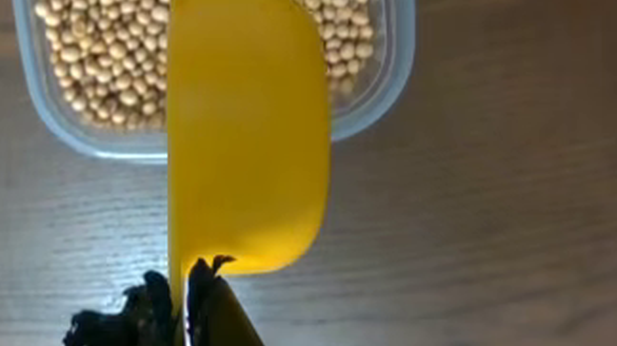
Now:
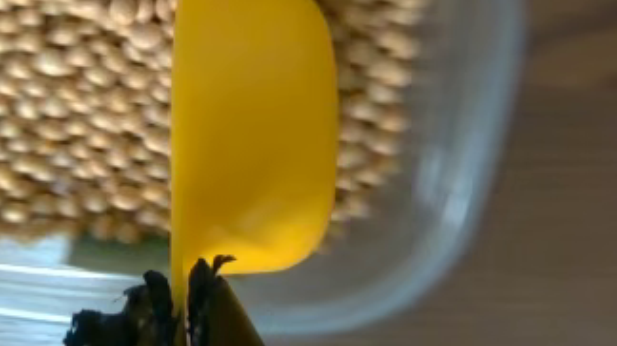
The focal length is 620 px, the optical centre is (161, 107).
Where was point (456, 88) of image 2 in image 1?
out of view
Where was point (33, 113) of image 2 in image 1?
[152, 45]
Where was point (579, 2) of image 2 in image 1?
out of view
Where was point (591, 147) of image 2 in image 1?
[537, 41]
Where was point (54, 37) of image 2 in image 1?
out of view
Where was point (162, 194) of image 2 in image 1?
hidden
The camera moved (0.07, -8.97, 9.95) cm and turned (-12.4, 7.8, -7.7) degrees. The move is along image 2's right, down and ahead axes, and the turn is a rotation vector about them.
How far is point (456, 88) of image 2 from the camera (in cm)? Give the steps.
Match in image 1: out of view, so can't triangulate
Depth ≈ 13.7 cm
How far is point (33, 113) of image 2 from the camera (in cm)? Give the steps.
Match in image 1: (152, 45)
Lens distortion: small
With the camera's turn undone = (152, 45) rotated by (12.4, -7.8, 7.7) degrees = (83, -104)
Shift in y = -104 - 113 = -217 px
Pixels from centre = -104 - 107 = -211 px
Depth = (focal length × move down - pixels from centre × move ahead) / shift = (620 × (-8.97) - (-211) × 9.95) / (-217) = (-5561.4 - (-2099.45)) / (-217) = -3461.95 / (-217) = 16.0 cm
